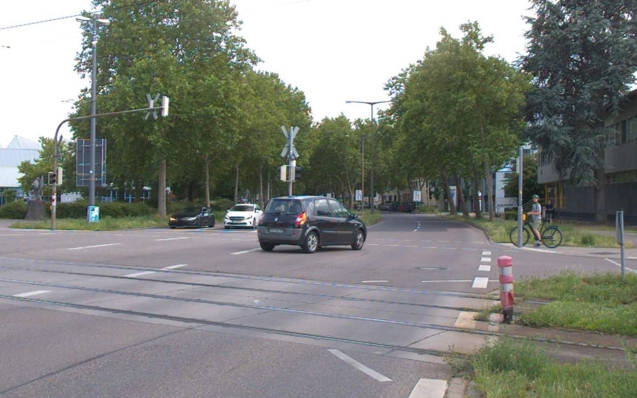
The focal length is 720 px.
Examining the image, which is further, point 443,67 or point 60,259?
point 443,67

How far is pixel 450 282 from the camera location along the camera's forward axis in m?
13.7

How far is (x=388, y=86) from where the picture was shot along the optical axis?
72475 millimetres

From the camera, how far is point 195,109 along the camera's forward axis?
1844 inches

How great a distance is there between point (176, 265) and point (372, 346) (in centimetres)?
950

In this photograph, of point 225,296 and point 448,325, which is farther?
point 225,296

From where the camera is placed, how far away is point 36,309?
9.85 meters

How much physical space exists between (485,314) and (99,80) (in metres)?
43.2

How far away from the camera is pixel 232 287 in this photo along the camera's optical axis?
12.8 metres

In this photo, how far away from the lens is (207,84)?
4563 cm

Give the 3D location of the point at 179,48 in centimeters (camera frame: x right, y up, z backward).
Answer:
(-1030, 1061, -5305)

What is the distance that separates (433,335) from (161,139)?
131 ft

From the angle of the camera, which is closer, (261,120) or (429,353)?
(429,353)

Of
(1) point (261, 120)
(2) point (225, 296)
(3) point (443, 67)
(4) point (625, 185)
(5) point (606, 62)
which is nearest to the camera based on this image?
(2) point (225, 296)

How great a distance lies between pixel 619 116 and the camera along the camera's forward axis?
5238 cm

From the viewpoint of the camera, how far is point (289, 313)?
978 centimetres

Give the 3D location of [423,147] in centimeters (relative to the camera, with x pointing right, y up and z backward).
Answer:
(1095, 514, -7552)

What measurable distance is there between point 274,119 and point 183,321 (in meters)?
55.8

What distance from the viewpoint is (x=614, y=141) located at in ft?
176

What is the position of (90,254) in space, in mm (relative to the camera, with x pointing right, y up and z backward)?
(-6124, -1429, -19265)

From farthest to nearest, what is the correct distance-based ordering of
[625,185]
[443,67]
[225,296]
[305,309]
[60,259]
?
[625,185] → [443,67] → [60,259] → [225,296] → [305,309]

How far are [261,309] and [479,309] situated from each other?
10.0ft

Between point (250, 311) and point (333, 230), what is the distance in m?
11.7
